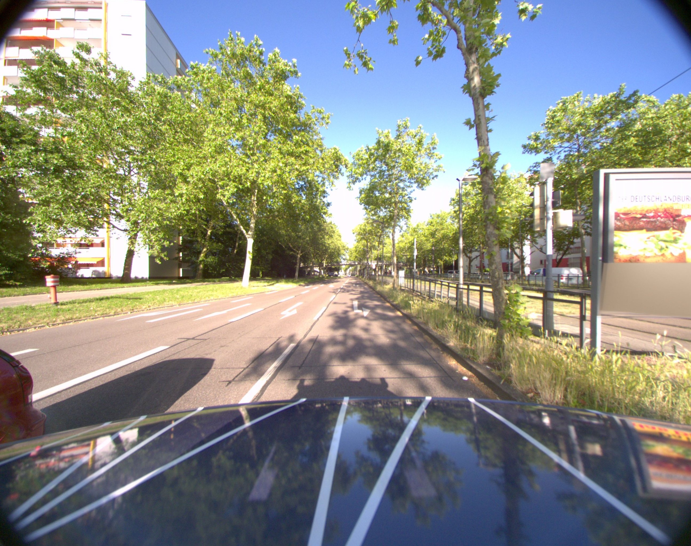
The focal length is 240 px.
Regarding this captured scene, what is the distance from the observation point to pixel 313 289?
82.4 feet

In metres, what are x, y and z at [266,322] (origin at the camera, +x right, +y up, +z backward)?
(-2.92, -1.70, -8.87)

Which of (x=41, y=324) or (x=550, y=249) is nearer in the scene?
(x=550, y=249)

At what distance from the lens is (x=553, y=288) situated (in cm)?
544

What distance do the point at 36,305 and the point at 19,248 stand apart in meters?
7.07

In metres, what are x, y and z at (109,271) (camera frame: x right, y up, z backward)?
(-33.42, 0.56, -34.13)

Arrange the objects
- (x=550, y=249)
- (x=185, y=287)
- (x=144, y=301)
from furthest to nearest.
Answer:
(x=185, y=287) > (x=144, y=301) > (x=550, y=249)

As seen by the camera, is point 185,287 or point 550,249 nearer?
point 550,249

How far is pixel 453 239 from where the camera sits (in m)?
42.6

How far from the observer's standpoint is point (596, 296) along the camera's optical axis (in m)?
3.24

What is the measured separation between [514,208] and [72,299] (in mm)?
19045

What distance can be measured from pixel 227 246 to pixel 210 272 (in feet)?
17.7

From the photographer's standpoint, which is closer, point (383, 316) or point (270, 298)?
point (383, 316)

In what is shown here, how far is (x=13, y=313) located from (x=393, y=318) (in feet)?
44.7

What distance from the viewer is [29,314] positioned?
866 cm

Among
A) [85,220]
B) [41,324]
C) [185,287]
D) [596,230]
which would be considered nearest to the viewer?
[596,230]

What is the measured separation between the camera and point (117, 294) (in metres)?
14.6

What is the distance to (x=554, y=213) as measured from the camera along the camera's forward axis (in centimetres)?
548

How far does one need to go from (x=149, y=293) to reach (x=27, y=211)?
9458 mm

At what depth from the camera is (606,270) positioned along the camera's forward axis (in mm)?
3198

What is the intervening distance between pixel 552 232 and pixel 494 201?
239cm

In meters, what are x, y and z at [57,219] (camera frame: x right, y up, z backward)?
(-16.00, 3.09, -13.44)

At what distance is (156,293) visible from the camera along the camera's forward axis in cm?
1516
